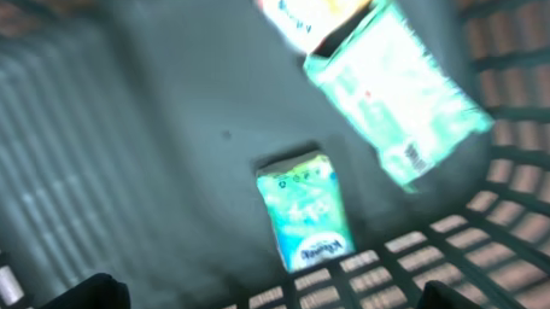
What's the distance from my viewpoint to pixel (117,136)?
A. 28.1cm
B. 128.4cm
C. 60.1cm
A
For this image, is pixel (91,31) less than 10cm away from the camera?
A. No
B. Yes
A
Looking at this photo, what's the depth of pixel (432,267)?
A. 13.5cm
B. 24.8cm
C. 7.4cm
B
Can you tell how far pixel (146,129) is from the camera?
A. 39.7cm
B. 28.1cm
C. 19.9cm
B
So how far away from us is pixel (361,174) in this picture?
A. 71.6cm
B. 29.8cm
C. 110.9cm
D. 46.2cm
B
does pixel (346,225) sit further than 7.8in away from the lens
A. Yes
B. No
A
